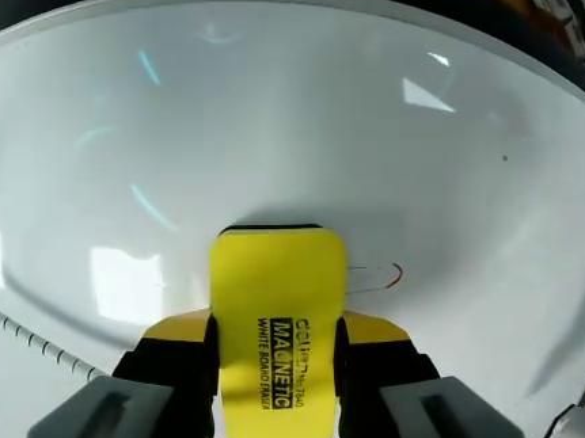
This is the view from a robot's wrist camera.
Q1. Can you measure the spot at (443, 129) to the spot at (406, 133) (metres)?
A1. roughly 0.025 metres

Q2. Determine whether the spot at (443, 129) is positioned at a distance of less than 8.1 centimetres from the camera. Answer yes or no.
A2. no

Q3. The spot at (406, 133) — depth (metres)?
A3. roughly 0.131 metres

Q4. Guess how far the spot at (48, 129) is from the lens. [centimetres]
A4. roughly 10.6 centimetres

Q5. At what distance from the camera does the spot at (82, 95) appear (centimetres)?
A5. roughly 10.8 centimetres

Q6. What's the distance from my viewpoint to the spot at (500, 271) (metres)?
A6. roughly 0.146 metres

